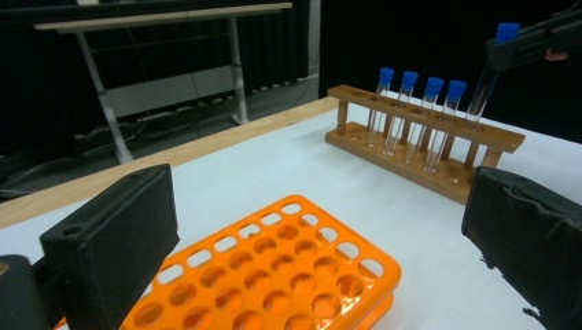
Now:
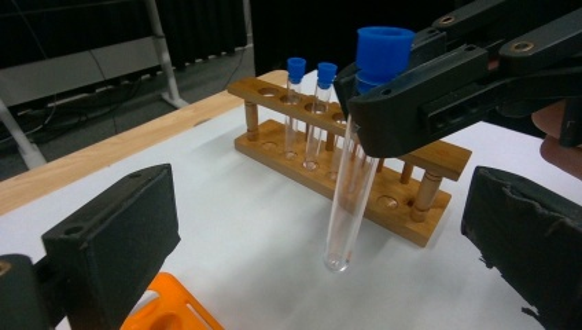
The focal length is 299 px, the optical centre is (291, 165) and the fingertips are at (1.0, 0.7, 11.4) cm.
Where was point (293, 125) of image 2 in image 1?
[374, 124]
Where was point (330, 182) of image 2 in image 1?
[404, 164]
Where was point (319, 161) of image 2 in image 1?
[395, 151]
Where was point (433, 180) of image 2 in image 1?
[492, 157]
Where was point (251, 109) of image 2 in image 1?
[343, 109]
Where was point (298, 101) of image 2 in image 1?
[384, 101]
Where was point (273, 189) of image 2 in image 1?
[358, 168]
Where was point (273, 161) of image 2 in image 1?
[358, 149]
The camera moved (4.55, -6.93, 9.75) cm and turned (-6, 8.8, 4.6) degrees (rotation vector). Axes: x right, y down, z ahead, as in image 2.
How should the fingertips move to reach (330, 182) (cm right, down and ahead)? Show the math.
In image 1: (404, 164)
Lens distortion: small
With the camera's turn undone = (404, 164) rotated by (6, -8.8, -4.6) degrees = (353, 126)
Disparity in y = 126 − 182 = -56 px
Pixels from centre = 126 − 165 = -39 px
Depth = (focal length × move down − pixels from centre × move ahead) ÷ disparity = (299 × (-6.93) − (-39) × 9.75) ÷ (-56) = (-2072.07 − (-380.25)) ÷ (-56) = -1691.82 ÷ (-56) = 30.2 cm
Right of the camera = (x − centre x) × depth ÷ focal length = (330 − 291) × 30.2 ÷ 299 = 3.9 cm
Down from the camera = (y − centre y) × depth ÷ focal length = (182 − 165) × 30.2 ÷ 299 = 1.7 cm
From the fingertips = (right, down, depth) − fingertips = (3.9, 1.7, 30.2) − (1.0, 0.7, 11.4) = (2.9, 1.0, 18.8) cm
Would closing now pinch that exact spot? no
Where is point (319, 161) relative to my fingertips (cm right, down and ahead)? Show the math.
In image 1: (395, 151)
Lens distortion: small
With the camera's turn undone = (395, 151) rotated by (6, -8.8, -4.6) degrees = (344, 114)
Disparity in y = 114 − 161 = -47 px
Pixels from centre = 114 − 165 = -51 px
Depth = (focal length × move down − pixels from centre × move ahead) ÷ disparity = (299 × (-6.93) − (-51) × 9.75) ÷ (-47) = (-2072.07 − (-497.25)) ÷ (-47) = -1574.82 ÷ (-47) = 33.5 cm
Right of the camera = (x − centre x) × depth ÷ focal length = (319 − 291) × 33.5 ÷ 299 = 3.1 cm
Down from the camera = (y − centre y) × depth ÷ focal length = (161 − 165) × 33.5 ÷ 299 = -0.4 cm
From the fingertips = (right, down, depth) − fingertips = (3.1, -0.4, 33.5) − (1.0, 0.7, 11.4) = (2.1, -1.1, 22.1) cm
Would closing now pinch that exact spot? no
